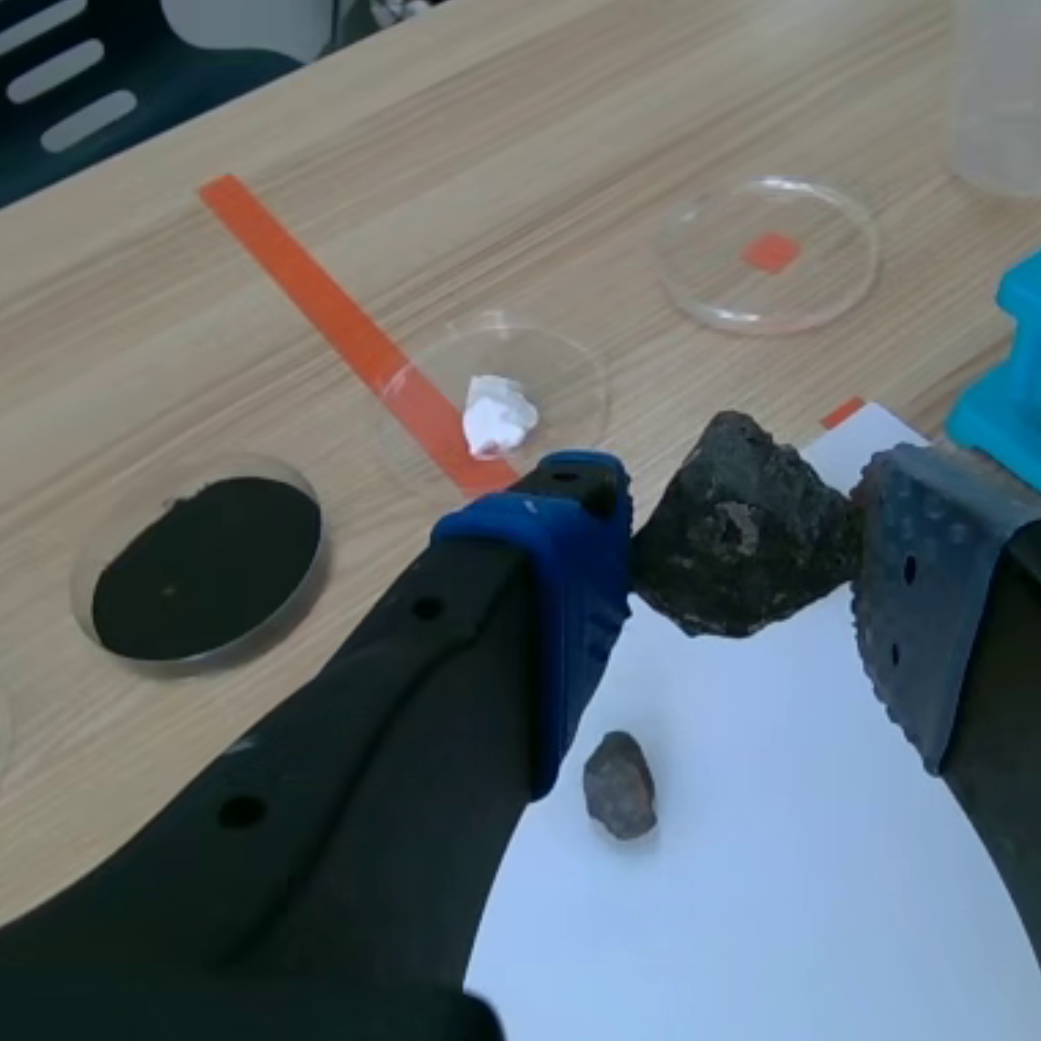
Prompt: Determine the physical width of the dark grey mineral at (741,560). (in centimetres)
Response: 2.5 centimetres

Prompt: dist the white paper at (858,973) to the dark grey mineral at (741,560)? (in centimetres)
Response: 18.0 centimetres

